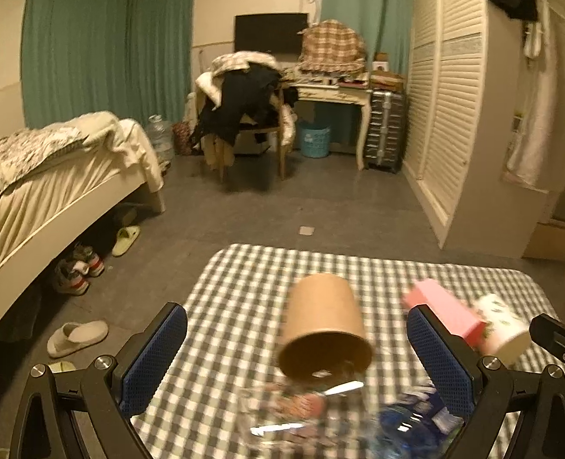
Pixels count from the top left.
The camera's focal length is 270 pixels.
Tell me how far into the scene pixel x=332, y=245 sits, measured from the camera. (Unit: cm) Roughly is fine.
131 cm
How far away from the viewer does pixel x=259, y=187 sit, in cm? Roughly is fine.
188 cm
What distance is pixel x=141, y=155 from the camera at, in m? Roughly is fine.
1.24 m
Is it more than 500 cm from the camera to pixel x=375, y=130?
No
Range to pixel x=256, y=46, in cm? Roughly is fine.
219 cm
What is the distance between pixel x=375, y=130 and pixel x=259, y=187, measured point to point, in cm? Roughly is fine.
110 cm
